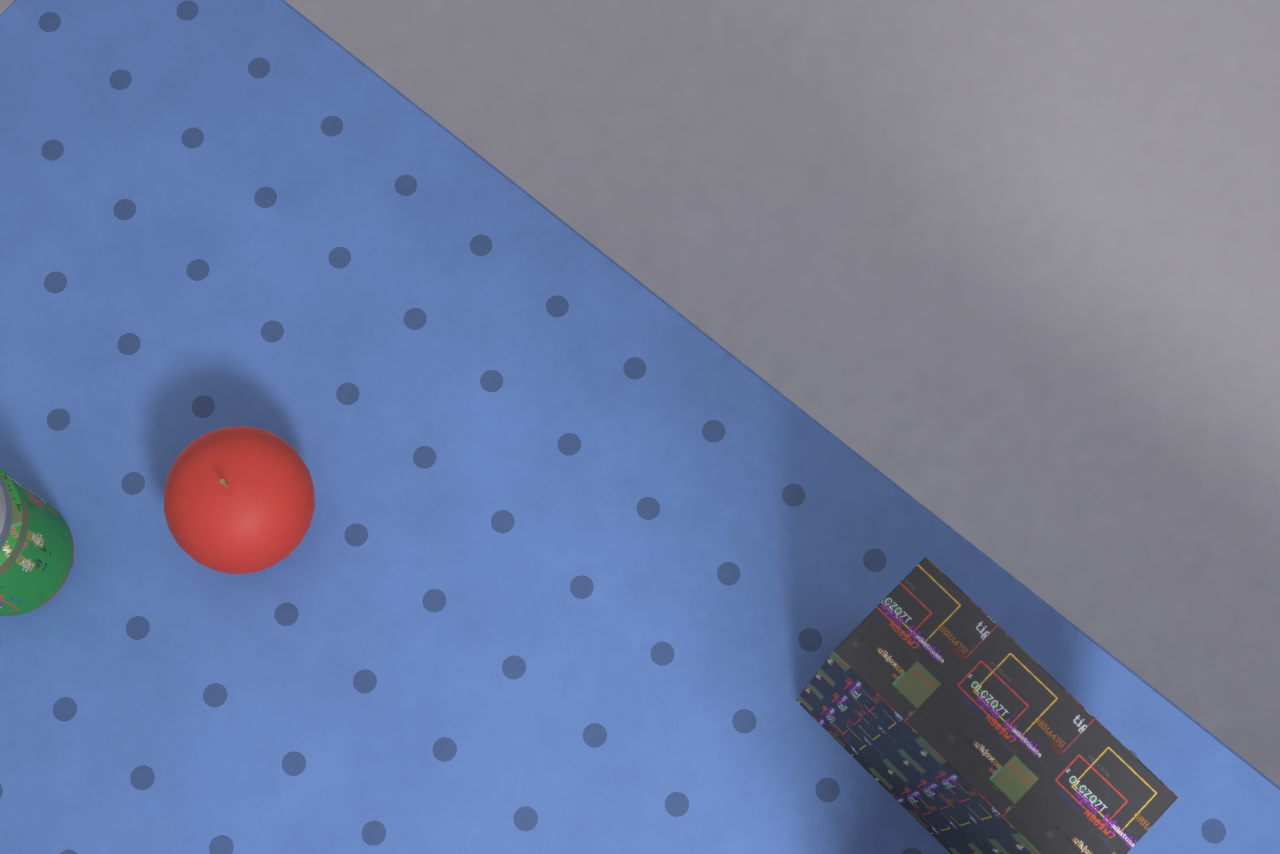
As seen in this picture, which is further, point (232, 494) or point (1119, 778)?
point (232, 494)

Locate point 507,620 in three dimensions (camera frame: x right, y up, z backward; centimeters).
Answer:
(-7.5, -10.9, -110.3)

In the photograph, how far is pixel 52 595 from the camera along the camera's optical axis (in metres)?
1.10

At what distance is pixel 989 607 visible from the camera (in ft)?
3.63

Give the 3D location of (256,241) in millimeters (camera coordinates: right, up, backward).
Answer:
(-227, 110, -1157)

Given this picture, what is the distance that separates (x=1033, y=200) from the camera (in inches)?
75.36

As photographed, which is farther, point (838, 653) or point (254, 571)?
point (254, 571)

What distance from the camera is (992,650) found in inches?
35.11

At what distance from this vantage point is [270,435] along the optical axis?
1073 millimetres

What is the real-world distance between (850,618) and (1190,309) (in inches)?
35.94

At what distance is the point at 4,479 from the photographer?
101.4 cm

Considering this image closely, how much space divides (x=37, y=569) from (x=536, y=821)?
0.30 meters

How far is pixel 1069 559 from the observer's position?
1.83 metres

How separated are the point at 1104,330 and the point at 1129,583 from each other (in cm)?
24.6

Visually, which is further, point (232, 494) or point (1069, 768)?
point (232, 494)

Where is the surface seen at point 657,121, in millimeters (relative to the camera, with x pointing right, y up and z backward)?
(17, 302, -1933)

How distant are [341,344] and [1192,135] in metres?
1.09

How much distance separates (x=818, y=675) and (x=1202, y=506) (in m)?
0.98

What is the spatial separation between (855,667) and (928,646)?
3.5 cm

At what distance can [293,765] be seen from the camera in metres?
1.08

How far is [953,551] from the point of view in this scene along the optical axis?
3.653ft
